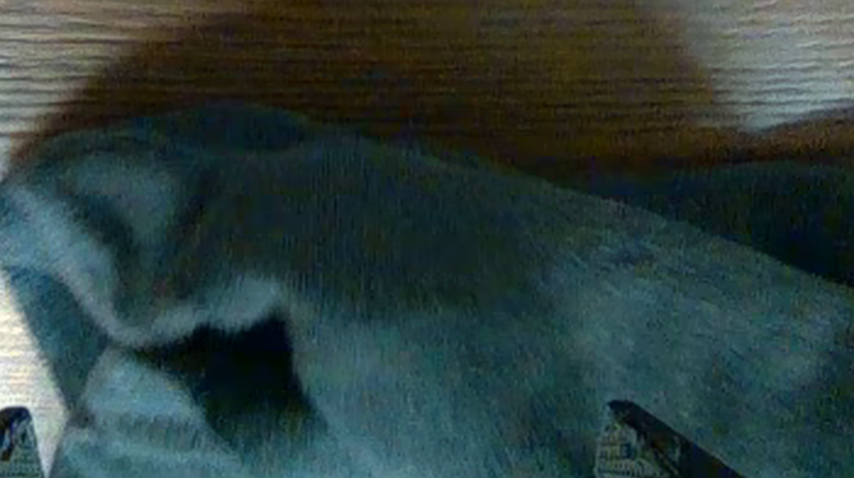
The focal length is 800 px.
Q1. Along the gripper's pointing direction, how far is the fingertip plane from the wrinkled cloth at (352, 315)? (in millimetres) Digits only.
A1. 11

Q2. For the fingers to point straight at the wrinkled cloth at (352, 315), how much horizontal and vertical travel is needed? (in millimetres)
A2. 4 to the right, then 12 up

